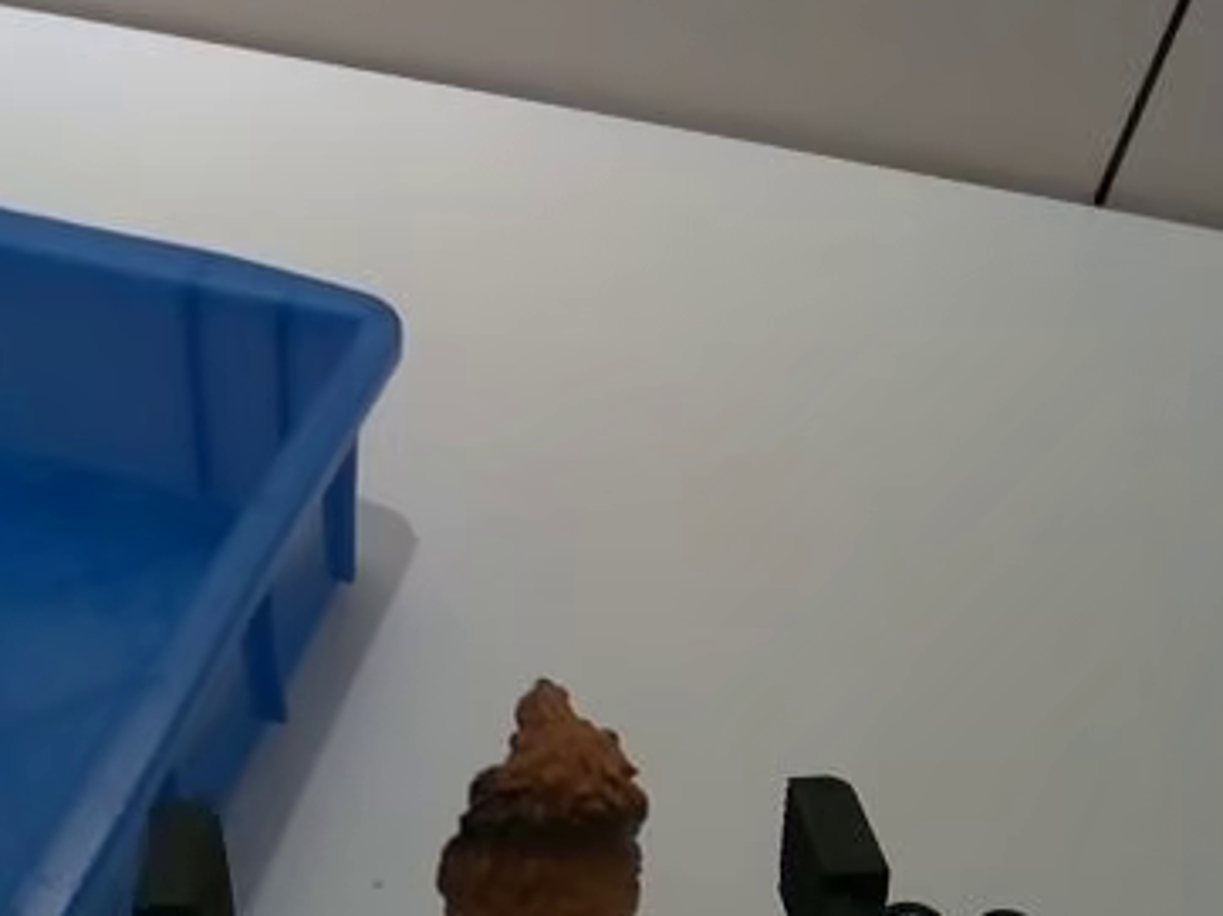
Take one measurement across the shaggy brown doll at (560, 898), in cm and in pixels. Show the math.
Physical span ~ 3.4 cm
Edges: (436, 888), (638, 905)
Span in the image = sqrt((638 - 436)**2 + (905 - 888)**2) = 203 px
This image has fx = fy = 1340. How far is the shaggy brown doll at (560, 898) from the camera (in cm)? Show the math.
Distance = focal length * physical span / span in the image = 1340 * 3.4 / 203 = 22.4 cm
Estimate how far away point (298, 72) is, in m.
0.536
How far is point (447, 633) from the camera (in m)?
0.333
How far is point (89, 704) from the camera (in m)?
0.302
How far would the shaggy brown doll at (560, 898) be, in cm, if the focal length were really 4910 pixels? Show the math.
Distance = focal length * physical span / span in the image = 4910 * 3.4 / 203 = 82.2 cm
